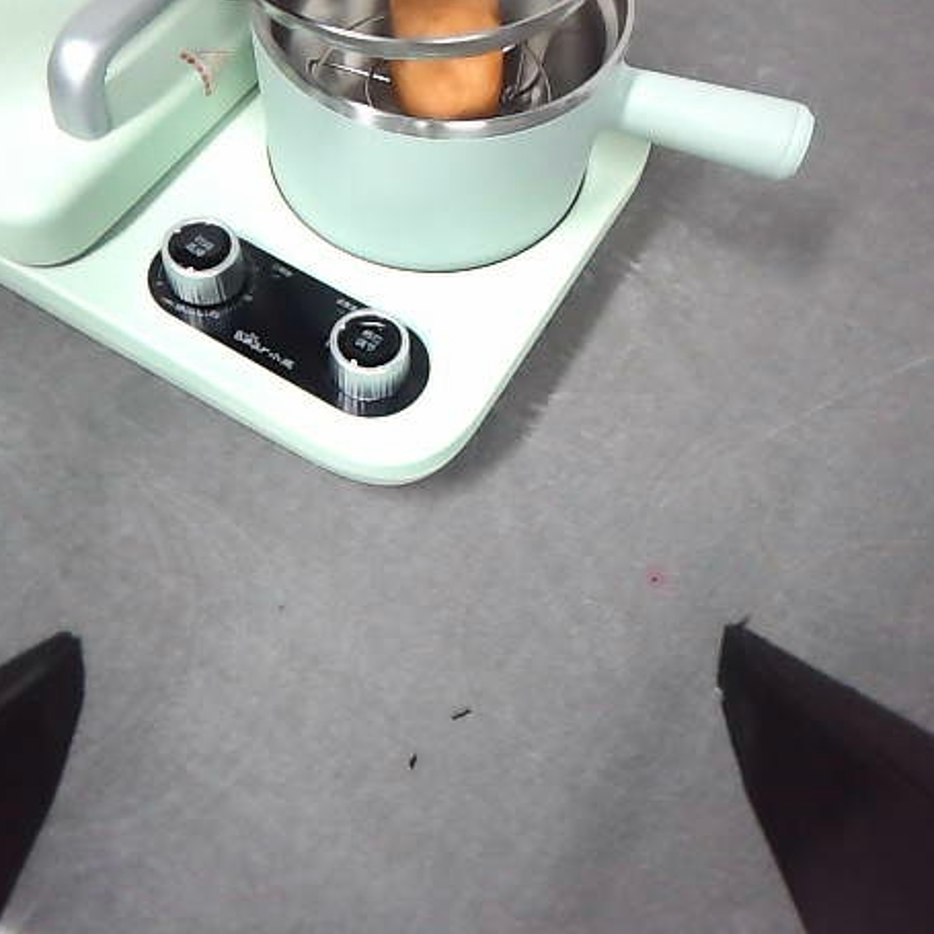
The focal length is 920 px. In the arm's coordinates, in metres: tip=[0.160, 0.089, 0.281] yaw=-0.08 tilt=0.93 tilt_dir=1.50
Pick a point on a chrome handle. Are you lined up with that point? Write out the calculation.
Chrome handle: pixel (93, 35)
Where the gripper would land if lowered vertically: (404, 891)
Offset right in the picture ≈ -0.127 m
Offset up in the picture ≈ 0.295 m
Picture right, in the arm's axes = (cos(yaw), sin(yaw)) = (cos(-0.08), sin(-0.08)) = (0.997, -0.080)
Picture up, in the arm's axes = (-sin(yaw), cos(yaw)) = (0.080, 0.997)
Move = offset right × picture right + offset up × picture up = -0.127 × (0.997, -0.080) + 0.295 × (0.080, 0.997) = (-0.103, 0.304) m
Target = tip + move = (0.160, 0.089) + (-0.103, 0.304) = (0.057, 0.393) m
Distance to move = √((-0.103)² + 0.304²) = 0.321 m
Lined up (within 0.02 m)? 0.321 ≥ 0.02, so no
